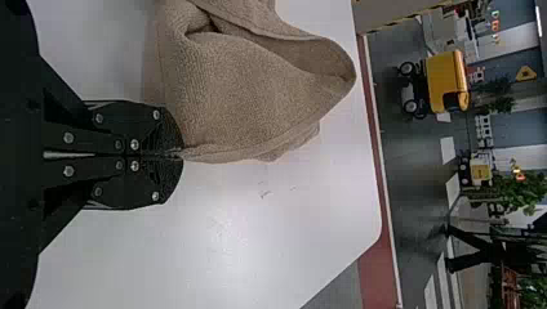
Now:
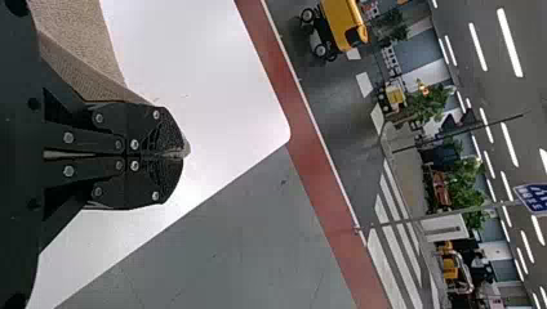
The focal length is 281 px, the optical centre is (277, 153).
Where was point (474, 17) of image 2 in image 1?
out of view
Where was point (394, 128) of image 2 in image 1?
[469, 205]
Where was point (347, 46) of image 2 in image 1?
[442, 110]
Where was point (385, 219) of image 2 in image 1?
[433, 306]
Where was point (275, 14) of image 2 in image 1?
[374, 61]
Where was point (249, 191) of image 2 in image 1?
hidden
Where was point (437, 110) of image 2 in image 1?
[531, 201]
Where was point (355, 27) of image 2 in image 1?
[456, 92]
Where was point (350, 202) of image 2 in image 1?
[399, 276]
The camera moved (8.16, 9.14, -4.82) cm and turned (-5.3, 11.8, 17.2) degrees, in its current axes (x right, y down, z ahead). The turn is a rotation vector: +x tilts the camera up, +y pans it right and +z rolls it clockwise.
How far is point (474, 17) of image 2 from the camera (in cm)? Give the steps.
Same point in image 1: out of view, so can't triangulate
Depth by eye ≈ 642.7 cm
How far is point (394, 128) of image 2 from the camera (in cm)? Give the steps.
Same point in image 1: (469, 205)
Lens distortion: small
Corrected for the turn = (469, 205) rotated by (5.3, -11.8, -17.2) degrees = (396, 130)
Shift in x = 396 − 394 = 2 px, too small to triangulate
Depth by eye ≈ 843.7 cm
